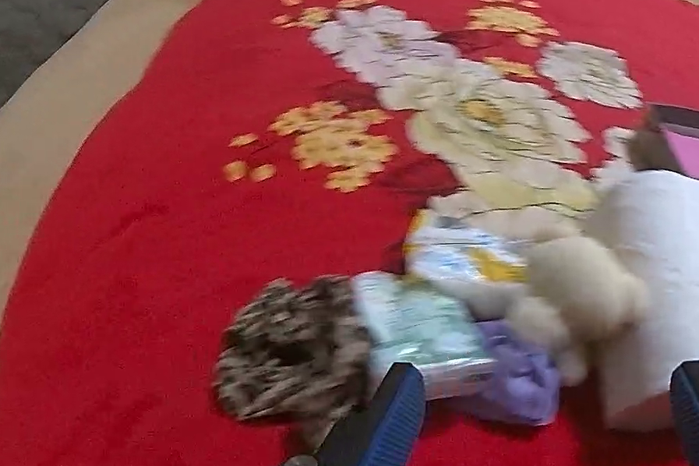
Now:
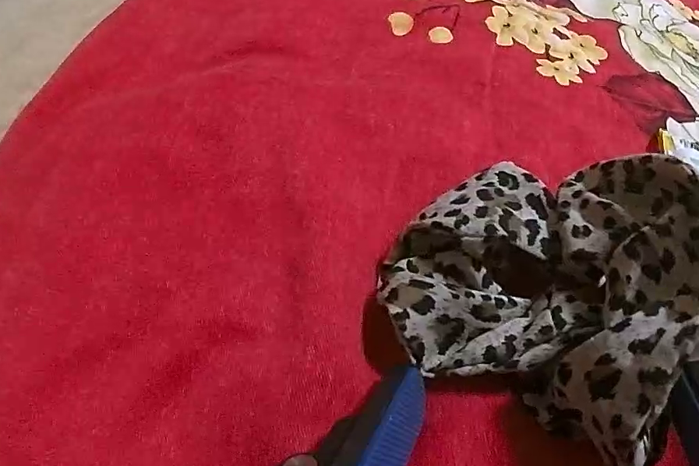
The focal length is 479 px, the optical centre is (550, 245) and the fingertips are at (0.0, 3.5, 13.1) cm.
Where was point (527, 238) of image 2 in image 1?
[276, 334]
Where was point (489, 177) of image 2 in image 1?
[265, 293]
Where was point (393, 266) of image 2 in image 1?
[219, 356]
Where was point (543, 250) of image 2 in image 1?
[287, 339]
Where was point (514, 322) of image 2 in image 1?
[283, 381]
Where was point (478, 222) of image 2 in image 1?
[253, 326]
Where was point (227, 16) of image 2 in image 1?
[121, 188]
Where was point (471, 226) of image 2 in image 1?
[249, 329]
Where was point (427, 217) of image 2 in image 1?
[232, 325]
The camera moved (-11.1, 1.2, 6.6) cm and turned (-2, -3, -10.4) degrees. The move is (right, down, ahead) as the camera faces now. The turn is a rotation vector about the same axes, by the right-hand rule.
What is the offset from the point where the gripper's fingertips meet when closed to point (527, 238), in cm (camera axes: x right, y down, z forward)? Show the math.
In image 1: (276, 334)
Lens distortion: too large to triangulate
Depth ≈ 12.4 cm
Right of the camera = (x - centre x) · depth / focal length = (527 - 550) · 12.4 / 479 = -0.6 cm
Down from the camera = (y - centre y) · depth / focal length = (238 - 245) · 12.4 / 479 = -0.2 cm
Offset = (right, down, depth) - fingertips = (-0.6, -0.2, 12.4) - (0.0, 3.5, 13.1) = (-0.6, -3.7, -0.7) cm
Would closing now pinch that exact spot? no
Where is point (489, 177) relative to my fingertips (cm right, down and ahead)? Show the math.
In image 1: (265, 293)
Lens distortion: too large to triangulate
Depth ≈ 13.7 cm
Right of the camera = (x - centre x) · depth / focal length = (489 - 550) · 13.7 / 479 = -1.7 cm
Down from the camera = (y - centre y) · depth / focal length = (177 - 245) · 13.7 / 479 = -1.9 cm
Offset = (right, down, depth) - fingertips = (-1.7, -1.9, 13.7) - (0.0, 3.5, 13.1) = (-1.7, -5.4, 0.6) cm
Would closing now pinch that exact spot? no
